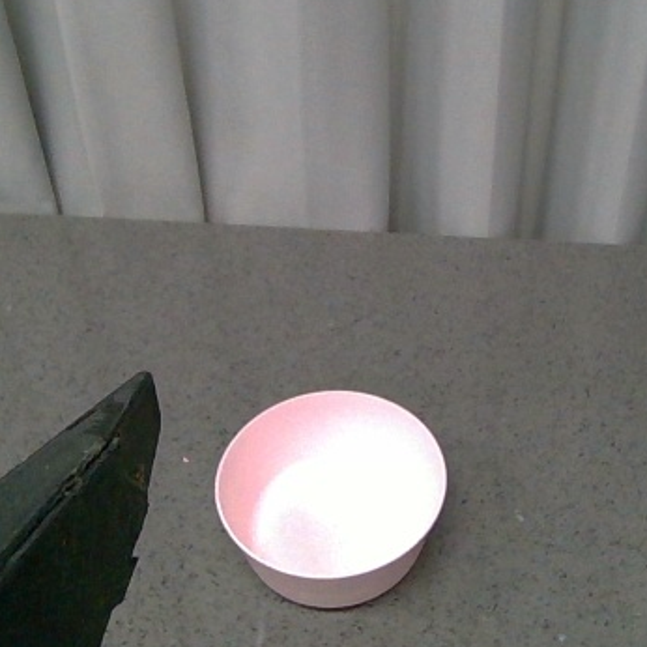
How far laterally do the gripper fingers have to travel to be aligned with the bowl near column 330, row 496?
1) right 4.3 centimetres 2) left 4.3 centimetres
Answer: 2
Tell me the up/down offset of the bowl relative to the end effector's line of sight in the wrist image.
1) up 28.5 centimetres 2) down 28.5 centimetres
Answer: 2
How far is the bowl in front of your fingers, counting only the gripper's forward direction?
1) 22.0 centimetres 2) 31.5 centimetres
Answer: 1
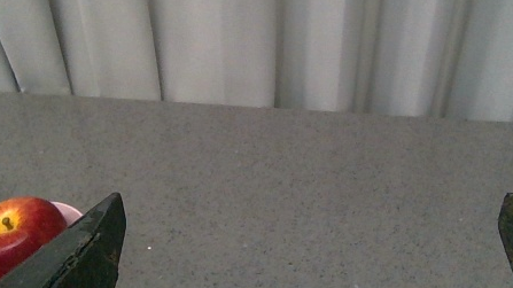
How far laterally do the gripper fingers have to travel to be aligned with the apple near column 12, row 236?
1) left 20.2 centimetres 2) right 20.2 centimetres
Answer: 1
Tell me the up/down offset of the apple near column 12, row 236 relative to the end effector's line of sight in the wrist image.
1) down 19.3 centimetres 2) up 19.3 centimetres
Answer: 1
How far is the apple near column 12, row 236 in front of your fingers, counting only the gripper's forward direction?
1) 10.0 centimetres 2) 17.2 centimetres
Answer: 2
